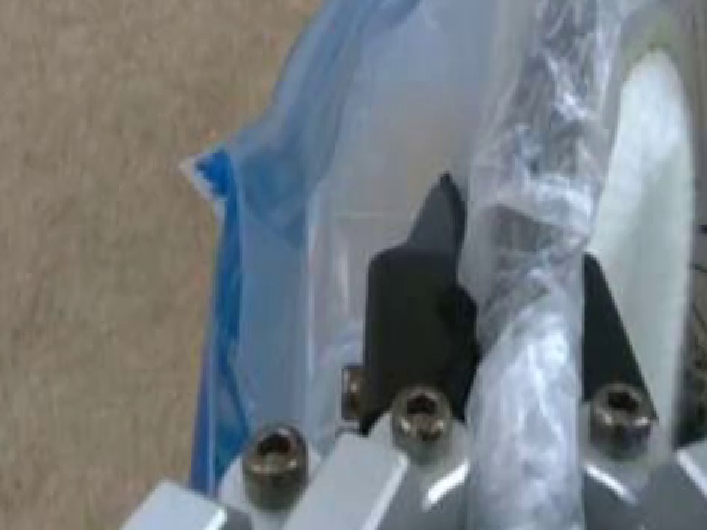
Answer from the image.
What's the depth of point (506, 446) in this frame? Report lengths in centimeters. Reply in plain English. Depth: 9.6 centimeters.
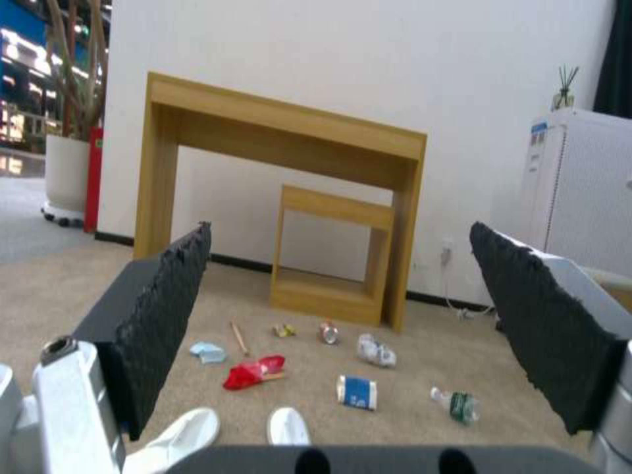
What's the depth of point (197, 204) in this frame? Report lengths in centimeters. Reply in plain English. Depth: 209.6 centimeters.
